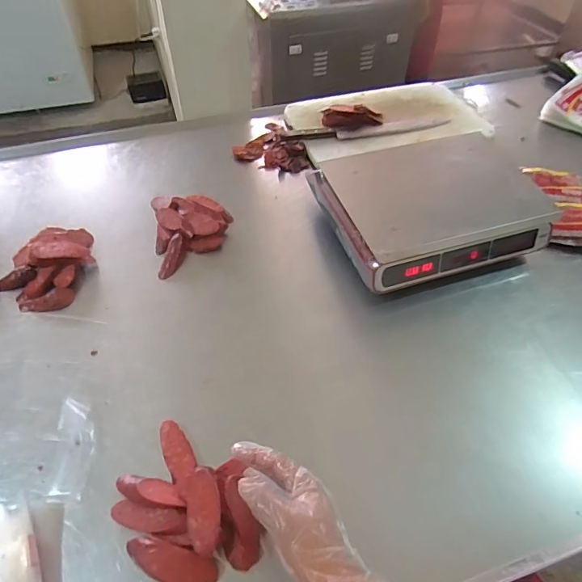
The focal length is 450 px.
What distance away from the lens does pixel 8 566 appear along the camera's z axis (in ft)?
1.584

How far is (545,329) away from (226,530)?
0.574 metres

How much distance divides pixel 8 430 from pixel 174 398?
0.742 ft

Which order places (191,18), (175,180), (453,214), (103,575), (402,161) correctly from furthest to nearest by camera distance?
1. (191,18)
2. (175,180)
3. (402,161)
4. (453,214)
5. (103,575)

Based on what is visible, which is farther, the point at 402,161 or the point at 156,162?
the point at 156,162

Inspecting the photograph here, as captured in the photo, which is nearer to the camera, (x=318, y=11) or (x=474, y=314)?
(x=474, y=314)

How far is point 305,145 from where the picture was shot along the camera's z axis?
1.023m

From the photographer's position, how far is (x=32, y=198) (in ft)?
3.105

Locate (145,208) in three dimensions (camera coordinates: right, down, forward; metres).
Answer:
(-0.296, -0.167, 0.924)

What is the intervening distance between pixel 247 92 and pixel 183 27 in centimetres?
34.0

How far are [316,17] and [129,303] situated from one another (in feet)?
4.561

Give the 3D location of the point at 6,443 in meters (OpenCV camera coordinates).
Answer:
(-0.381, 0.204, 0.607)

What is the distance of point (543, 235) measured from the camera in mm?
778

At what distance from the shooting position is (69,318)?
2.424ft

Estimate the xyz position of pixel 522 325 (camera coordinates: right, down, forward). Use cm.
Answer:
(38.3, 5.7, 74.8)

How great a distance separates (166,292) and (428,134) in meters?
0.696

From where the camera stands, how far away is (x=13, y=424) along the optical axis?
2.047ft

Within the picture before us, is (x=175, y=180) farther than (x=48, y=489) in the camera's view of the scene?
Yes

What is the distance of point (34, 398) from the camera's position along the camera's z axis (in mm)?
646

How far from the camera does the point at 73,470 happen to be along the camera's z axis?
0.571m

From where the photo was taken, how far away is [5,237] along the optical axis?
33.83 inches

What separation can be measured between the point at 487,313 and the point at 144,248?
24.60 inches

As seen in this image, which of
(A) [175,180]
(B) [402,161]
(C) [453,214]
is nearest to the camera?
(C) [453,214]
